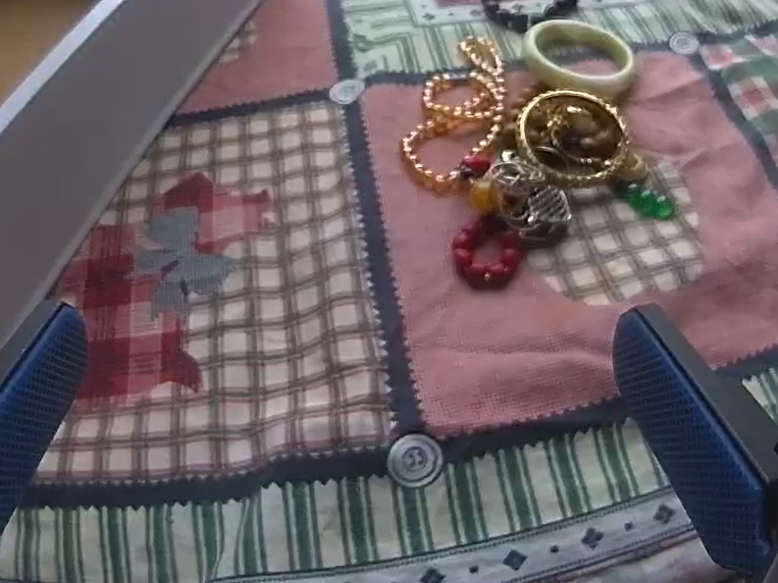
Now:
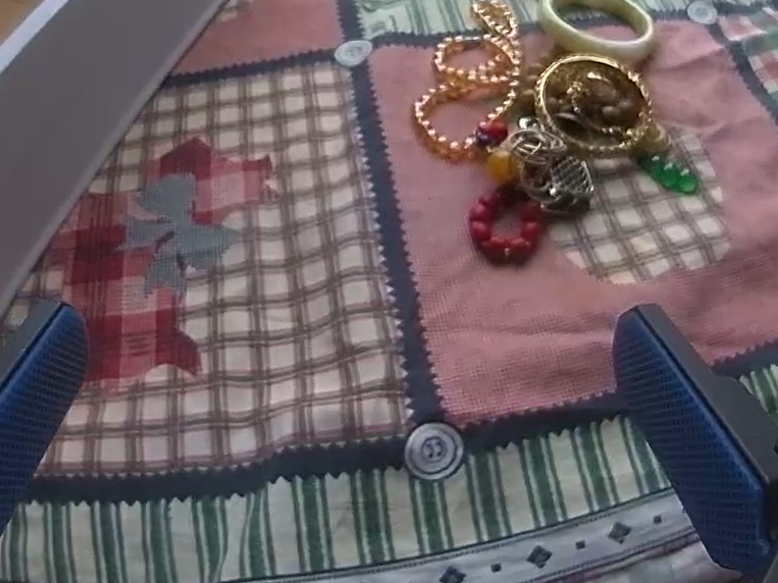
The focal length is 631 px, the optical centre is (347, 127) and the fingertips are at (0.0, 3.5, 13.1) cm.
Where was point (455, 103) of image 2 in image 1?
[441, 138]
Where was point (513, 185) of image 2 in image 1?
[493, 214]
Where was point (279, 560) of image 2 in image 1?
[271, 559]
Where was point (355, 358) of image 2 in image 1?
[343, 375]
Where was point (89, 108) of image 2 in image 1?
[99, 146]
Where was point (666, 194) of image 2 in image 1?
[642, 220]
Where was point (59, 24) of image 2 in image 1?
[72, 66]
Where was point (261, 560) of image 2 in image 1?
[254, 559]
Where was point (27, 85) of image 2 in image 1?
[41, 126]
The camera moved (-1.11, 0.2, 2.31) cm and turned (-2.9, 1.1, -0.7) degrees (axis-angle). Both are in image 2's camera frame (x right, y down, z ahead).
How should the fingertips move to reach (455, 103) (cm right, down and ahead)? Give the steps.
Match in image 1: (441, 138)
Lens distortion: small
With the camera's turn undone = (441, 138) rotated by (2.9, -1.1, 0.7) degrees = (429, 107)
Parallax in x = 429 - 455 = -26 px
Pixels from centre = 429 - 347 = 82 px
Depth = (focal length · move right - pixels from centre · move ahead) / parallax = (631 · (-1.11) - 82 · 2.31) / (-26) = (-700.41 - 189.42) / (-26) = -889.83 / (-26) = 34.2 cm
Right of the camera = (x - centre x) · depth / focal length = (455 - 347) · 34.2 / 631 = 5.9 cm
Down from the camera = (y - centre y) · depth / focal length = (103 - 127) · 34.2 / 631 = -1.3 cm
From the fingertips = (right, down, depth) - fingertips = (5.9, -1.3, 34.2) - (0.0, 3.5, 13.1) = (5.9, -4.8, 21.1) cm
Would closing now pinch that exact spot? no
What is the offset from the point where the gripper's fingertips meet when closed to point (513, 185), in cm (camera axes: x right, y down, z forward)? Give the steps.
Match in image 1: (493, 214)
Lens distortion: small
With the camera's turn undone = (493, 214) rotated by (2.9, -1.1, 0.7) degrees = (479, 183)
Parallax in x = 479 - 513 = -34 px
Pixels from centre = 479 - 347 = 132 px
Depth = (focal length · move right - pixels from centre · move ahead) / parallax = (631 · (-1.11) - 132 · 2.31) / (-34) = (-700.41 - 304.92) / (-34) = -1005.33 / (-34) = 29.6 cm
Right of the camera ≈ 8.1 cm
Down from the camera ≈ 2.8 cm
From the fingertips = (right, down, depth) - fingertips = (8.1, 2.8, 29.6) - (0.0, 3.5, 13.1) = (8.1, -0.7, 16.5) cm
Would closing now pinch that exact spot? no
